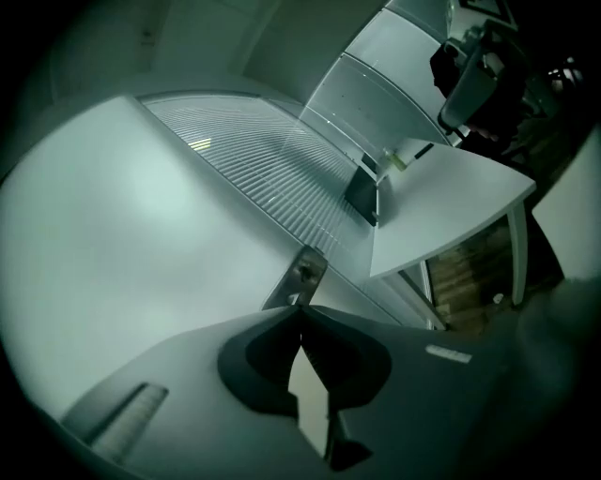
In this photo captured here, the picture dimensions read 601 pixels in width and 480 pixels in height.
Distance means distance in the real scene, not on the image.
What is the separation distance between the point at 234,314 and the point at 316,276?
18.1cm

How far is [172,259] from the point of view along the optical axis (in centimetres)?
23.0

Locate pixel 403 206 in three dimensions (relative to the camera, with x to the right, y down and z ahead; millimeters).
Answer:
(487, -138, 579)

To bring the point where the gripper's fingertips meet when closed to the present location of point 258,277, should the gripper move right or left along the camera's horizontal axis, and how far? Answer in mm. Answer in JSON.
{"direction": "left", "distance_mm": 103}

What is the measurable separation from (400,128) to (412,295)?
2423 mm

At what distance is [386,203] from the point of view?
0.758 metres

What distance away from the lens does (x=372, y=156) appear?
2.030 m

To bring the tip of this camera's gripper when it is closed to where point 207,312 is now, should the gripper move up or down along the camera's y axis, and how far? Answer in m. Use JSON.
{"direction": "down", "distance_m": 0.092}

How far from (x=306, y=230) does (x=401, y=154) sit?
140.9cm

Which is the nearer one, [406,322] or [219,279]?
[219,279]

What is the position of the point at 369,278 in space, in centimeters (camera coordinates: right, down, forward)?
(25.5, 16.0, 48.2)

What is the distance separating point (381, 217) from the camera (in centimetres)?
69.8

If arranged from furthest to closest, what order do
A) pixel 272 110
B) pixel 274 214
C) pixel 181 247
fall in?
pixel 272 110 > pixel 274 214 > pixel 181 247

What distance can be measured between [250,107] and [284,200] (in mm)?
1027

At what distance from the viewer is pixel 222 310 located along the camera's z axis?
237mm

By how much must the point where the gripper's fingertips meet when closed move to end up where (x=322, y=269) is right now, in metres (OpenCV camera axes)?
(0.035, 0.012, 0.157)

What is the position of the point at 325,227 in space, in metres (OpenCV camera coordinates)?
(0.091, -0.031, 0.512)

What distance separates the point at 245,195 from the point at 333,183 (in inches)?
21.25

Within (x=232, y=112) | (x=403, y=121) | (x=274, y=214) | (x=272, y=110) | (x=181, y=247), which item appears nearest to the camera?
(x=181, y=247)

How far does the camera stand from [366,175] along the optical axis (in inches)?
42.77

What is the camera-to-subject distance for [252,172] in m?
0.472

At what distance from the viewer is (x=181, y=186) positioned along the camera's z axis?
1.020ft

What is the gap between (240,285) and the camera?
0.281 m

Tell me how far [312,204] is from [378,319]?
0.485m

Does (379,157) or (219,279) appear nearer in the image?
(219,279)

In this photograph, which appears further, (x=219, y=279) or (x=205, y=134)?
(x=205, y=134)

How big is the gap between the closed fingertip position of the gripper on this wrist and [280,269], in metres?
0.246
